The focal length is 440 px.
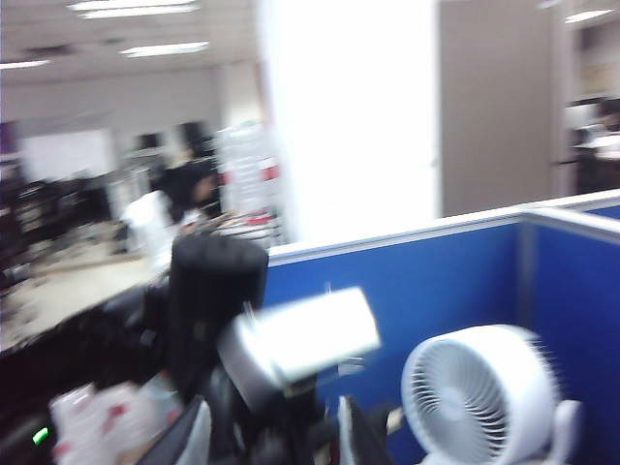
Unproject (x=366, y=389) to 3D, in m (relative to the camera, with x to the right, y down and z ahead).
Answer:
(0.086, 0.266, 0.740)

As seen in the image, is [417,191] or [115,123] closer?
[417,191]

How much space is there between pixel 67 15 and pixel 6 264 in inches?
92.18

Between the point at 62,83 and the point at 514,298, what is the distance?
518.3 cm

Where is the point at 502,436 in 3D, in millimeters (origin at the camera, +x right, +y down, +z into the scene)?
(246, 270, 583)

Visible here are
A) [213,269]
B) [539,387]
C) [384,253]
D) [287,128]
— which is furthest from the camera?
[287,128]

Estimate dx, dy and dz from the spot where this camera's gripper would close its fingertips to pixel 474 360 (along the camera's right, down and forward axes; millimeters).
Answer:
(228, 142, 516)

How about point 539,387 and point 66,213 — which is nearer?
point 539,387

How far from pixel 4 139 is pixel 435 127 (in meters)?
4.695

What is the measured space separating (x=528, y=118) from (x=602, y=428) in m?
1.297

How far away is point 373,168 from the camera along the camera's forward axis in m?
1.744

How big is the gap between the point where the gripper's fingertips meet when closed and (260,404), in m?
0.119

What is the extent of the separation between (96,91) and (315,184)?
13.264 ft

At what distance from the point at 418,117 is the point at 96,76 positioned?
13.841 ft

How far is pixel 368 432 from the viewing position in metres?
0.085

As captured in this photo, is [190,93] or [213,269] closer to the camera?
[213,269]

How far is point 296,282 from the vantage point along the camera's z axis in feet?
2.216

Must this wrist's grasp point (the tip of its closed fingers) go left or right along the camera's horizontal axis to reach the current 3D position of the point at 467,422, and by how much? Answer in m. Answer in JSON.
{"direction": "right", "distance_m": 0.222}

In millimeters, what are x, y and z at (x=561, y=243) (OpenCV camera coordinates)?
(382, 19, 688)

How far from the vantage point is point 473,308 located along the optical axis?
2.526 feet

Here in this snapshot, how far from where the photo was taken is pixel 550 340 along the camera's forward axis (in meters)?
0.735

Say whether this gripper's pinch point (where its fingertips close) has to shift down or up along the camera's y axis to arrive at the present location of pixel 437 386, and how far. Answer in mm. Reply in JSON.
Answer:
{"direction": "down", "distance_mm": 192}

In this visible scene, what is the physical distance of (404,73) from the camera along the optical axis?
1.697 meters

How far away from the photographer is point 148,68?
4.792 meters

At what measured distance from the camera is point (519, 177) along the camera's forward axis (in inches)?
68.15

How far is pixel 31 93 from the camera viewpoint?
4615 millimetres

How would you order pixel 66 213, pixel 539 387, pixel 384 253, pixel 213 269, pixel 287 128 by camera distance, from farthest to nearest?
pixel 66 213 > pixel 287 128 > pixel 384 253 > pixel 539 387 > pixel 213 269
